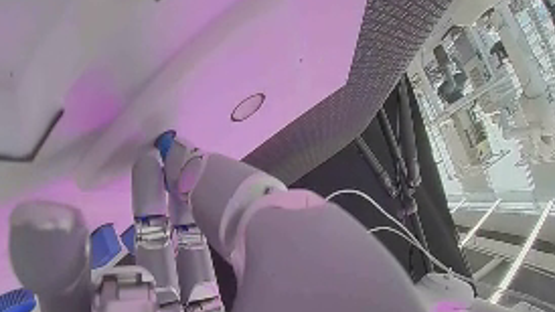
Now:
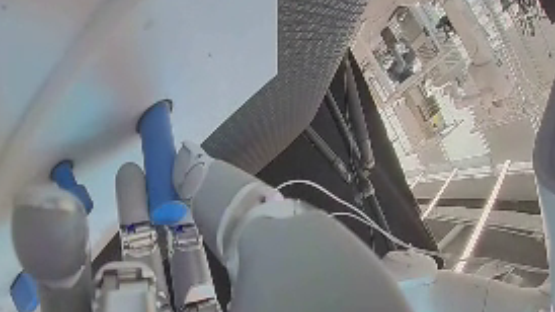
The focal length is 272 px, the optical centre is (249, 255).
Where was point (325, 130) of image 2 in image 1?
[374, 142]
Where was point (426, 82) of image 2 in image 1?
[475, 107]
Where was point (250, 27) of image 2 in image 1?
[335, 41]
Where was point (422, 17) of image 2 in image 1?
[476, 40]
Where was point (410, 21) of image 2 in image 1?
[464, 42]
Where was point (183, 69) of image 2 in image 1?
[277, 69]
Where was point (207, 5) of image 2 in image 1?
[310, 18]
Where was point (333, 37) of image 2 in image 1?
[401, 51]
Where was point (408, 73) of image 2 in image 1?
[458, 96]
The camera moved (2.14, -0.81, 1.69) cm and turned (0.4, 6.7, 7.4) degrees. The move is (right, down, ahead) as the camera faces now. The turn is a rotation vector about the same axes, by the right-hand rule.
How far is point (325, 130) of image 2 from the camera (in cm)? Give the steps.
In image 1: (374, 142)
Lens distortion: too large to triangulate
Depth by eye ≈ 69.7 cm
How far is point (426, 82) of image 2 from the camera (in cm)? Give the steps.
In image 1: (475, 107)
Lens distortion: too large to triangulate
Depth by eye ≈ 264.5 cm
